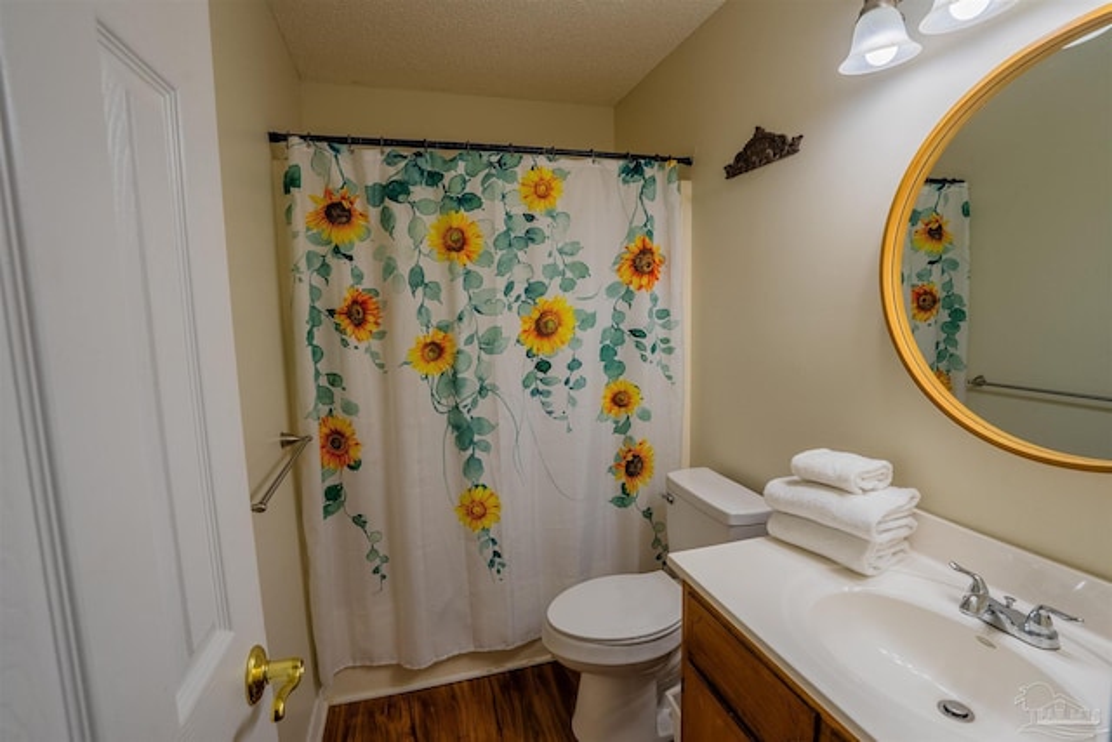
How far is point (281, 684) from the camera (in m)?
0.667
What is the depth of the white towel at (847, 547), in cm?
108.8
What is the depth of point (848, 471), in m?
1.122
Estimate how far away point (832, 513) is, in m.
1.082
